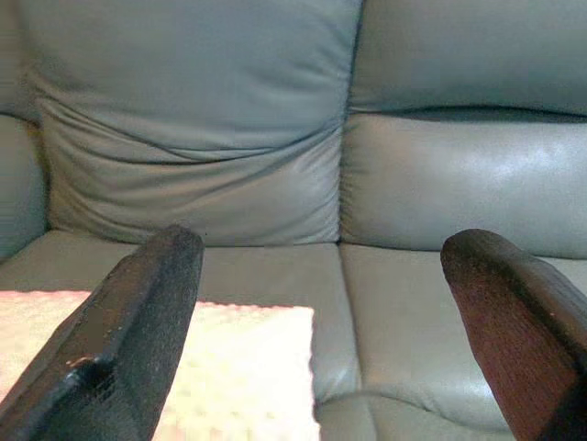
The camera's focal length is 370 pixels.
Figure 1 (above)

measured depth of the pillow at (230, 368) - 13 inches
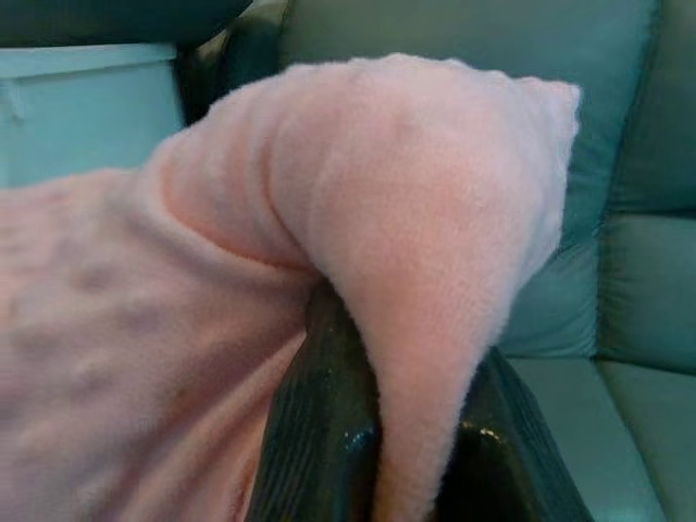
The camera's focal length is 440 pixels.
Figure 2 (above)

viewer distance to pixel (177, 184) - 4 inches
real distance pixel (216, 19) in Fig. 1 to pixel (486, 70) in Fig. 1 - 16 inches
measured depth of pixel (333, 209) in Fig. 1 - 25 inches
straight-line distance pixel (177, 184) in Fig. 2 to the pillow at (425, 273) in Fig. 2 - 3 inches
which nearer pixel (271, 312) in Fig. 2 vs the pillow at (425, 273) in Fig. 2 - the pillow at (425, 273) in Fig. 2
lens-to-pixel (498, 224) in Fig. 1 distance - 25 inches
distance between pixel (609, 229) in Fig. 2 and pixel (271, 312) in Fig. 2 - 29 inches
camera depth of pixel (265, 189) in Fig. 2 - 4 inches
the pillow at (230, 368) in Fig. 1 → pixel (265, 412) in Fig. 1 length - 2 inches
